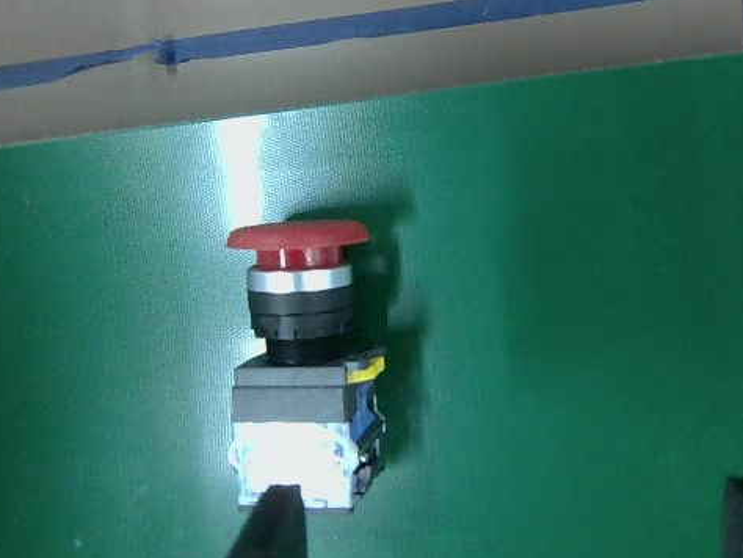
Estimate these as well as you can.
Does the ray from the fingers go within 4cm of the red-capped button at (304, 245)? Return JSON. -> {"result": false}
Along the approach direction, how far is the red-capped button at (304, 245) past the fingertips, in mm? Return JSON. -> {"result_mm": 46}
